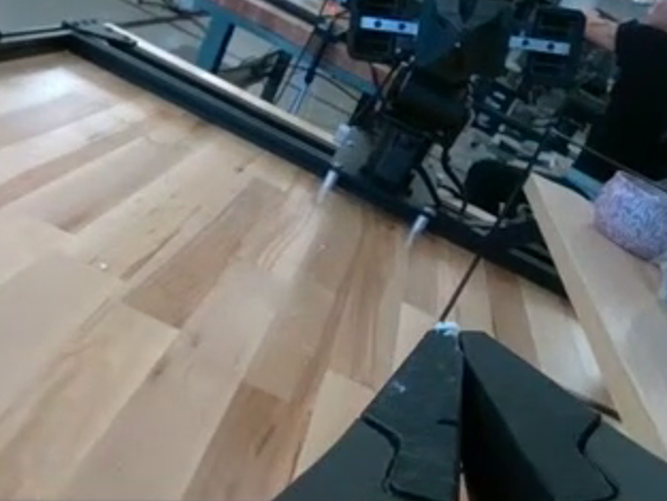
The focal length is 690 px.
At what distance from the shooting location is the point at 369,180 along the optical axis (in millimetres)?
791

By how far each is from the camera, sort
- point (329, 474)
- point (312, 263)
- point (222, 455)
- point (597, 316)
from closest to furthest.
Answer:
point (329, 474)
point (597, 316)
point (222, 455)
point (312, 263)

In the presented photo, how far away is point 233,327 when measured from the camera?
18.18 inches

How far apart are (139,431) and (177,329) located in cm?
9.9

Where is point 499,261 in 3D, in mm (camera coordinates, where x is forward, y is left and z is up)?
(795, -195, -13)

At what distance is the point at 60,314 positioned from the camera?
40.2 cm

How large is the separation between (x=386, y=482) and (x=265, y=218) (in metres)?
0.58

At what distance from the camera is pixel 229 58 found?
7.265ft

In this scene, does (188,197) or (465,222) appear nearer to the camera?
(188,197)

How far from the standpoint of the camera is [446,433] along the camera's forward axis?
7.1cm

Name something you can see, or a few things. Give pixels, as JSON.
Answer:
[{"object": "seated person", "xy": [663, 54]}]

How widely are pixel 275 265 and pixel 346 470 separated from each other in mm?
504

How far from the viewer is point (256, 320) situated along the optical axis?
479 millimetres

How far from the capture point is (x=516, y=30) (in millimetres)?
563

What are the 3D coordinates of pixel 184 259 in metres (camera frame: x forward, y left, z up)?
(0.513, 0.107, -0.006)

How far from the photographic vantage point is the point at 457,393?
3.18 inches

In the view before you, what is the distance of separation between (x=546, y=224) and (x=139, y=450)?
0.27 metres
